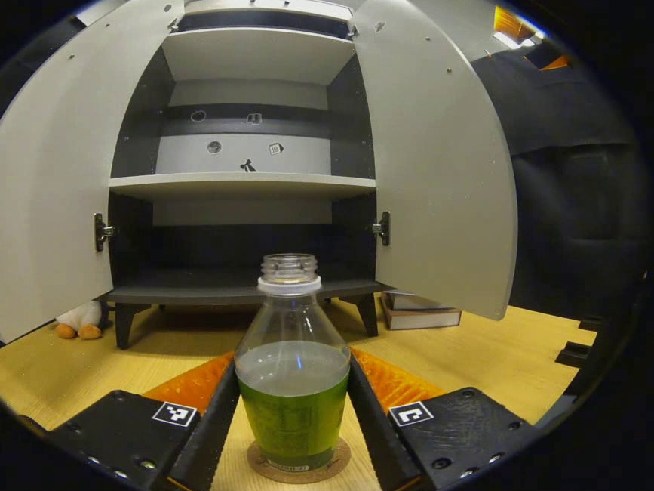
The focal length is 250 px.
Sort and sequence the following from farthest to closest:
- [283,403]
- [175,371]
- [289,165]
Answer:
[289,165] → [175,371] → [283,403]

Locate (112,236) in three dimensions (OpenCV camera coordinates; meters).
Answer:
(-0.337, -0.017, 0.274)

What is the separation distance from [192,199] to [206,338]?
0.353 metres

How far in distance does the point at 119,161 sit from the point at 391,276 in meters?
0.526

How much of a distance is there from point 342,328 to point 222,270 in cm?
31.5

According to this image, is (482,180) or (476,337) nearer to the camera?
(482,180)

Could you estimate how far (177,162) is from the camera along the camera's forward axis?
20.61 inches

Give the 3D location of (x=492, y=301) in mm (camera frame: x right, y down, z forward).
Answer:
(187, 68, 218)

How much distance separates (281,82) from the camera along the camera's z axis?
595 mm

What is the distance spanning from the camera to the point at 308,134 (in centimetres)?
64.7

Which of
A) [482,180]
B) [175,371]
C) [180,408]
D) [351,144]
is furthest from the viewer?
[351,144]

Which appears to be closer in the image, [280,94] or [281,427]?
[281,427]

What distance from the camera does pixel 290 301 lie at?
0.115 meters

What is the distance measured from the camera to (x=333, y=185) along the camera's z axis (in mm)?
413

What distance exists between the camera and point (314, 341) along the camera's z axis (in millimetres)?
112

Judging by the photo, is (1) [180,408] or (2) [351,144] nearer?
(1) [180,408]

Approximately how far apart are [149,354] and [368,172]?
0.575 m

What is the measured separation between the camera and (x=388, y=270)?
1.330ft

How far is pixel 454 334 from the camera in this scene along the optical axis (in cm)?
45.2

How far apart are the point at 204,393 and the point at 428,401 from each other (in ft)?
0.327

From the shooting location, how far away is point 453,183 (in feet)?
0.871

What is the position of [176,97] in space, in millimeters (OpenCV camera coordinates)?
(-422, -503, 483)

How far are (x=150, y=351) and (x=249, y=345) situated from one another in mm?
374
